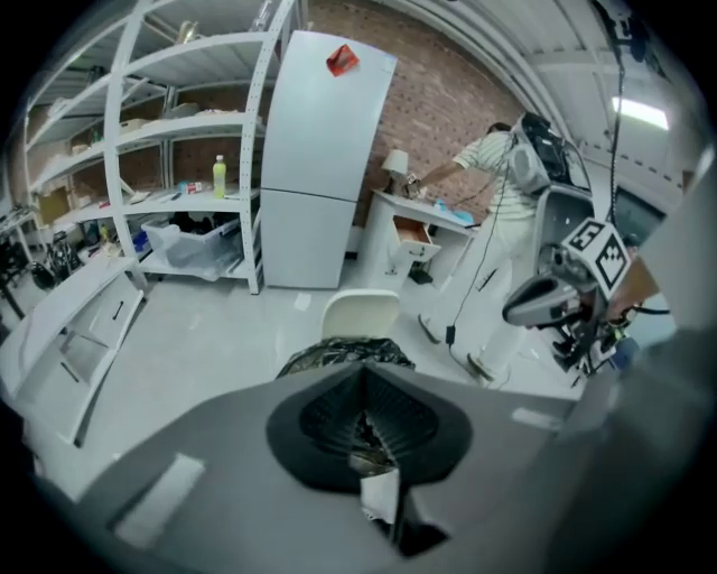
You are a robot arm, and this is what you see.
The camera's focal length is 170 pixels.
What's the camera depth reading for the white refrigerator at column 319, row 158 (metres)?
0.719
Depth estimate for the point at column 313, row 296, please. I need it in metres.
1.193
what is distance of the point at column 248, row 326 to the camera
I need it in metres.
0.866
Distance from camera: which is greater, the point at column 346, row 267 or the point at column 398, row 270?
point at column 346, row 267
Determine whether the point at column 232, row 269 or the point at column 290, row 192 is closer to the camera.
point at column 290, row 192
